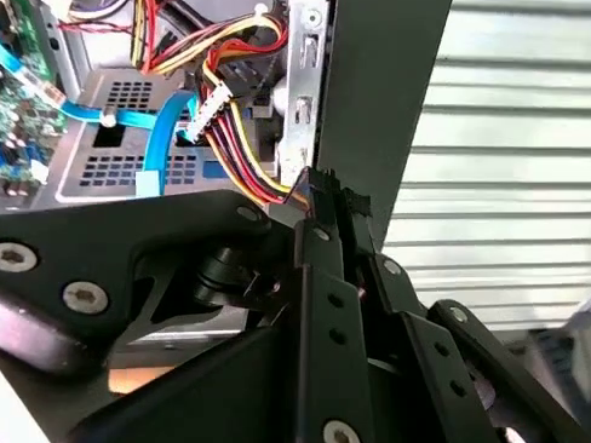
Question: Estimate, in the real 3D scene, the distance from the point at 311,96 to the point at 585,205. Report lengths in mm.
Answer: ~421 mm

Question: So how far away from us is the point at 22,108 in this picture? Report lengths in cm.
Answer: ~32.8 cm

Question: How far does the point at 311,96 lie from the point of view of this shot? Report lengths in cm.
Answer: ~17.0 cm

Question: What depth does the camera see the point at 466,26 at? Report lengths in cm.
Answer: ~33.4 cm

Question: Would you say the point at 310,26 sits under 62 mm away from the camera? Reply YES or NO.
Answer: NO

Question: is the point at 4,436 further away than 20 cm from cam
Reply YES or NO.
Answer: NO

